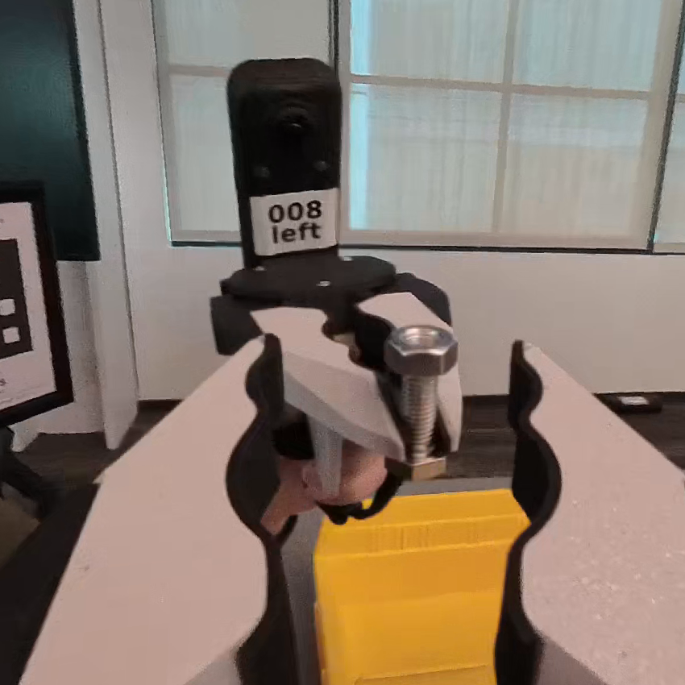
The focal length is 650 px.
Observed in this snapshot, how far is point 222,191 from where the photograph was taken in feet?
9.754

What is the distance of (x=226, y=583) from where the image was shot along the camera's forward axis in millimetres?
76

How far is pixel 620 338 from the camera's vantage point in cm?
314.6

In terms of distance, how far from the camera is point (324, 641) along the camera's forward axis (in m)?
0.478

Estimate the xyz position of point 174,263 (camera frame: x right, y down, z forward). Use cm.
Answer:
(-70.1, -31.9, 295.5)

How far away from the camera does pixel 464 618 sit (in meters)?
0.558

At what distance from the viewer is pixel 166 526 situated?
8.5cm

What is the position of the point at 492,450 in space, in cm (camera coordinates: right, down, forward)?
(64.6, 46.6, 262.5)

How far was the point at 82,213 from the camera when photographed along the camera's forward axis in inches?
56.29

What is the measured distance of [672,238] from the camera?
3102 millimetres

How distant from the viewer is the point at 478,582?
59.5 centimetres
